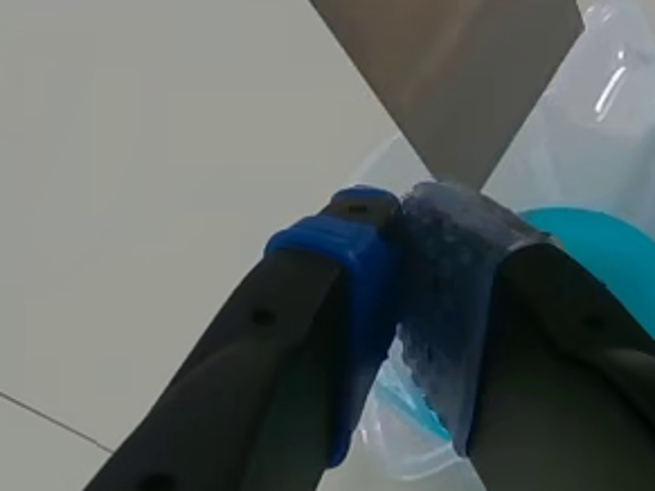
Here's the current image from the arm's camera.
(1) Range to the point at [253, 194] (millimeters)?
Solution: ~338 millimeters
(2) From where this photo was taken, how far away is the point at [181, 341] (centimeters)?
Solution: ~32 centimeters
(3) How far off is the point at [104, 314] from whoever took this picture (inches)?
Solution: ~13 inches
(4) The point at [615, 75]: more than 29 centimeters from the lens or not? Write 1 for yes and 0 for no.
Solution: 0
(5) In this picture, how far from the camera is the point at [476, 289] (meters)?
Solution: ~0.10 meters
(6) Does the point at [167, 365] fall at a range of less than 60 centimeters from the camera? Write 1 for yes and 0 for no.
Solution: 1
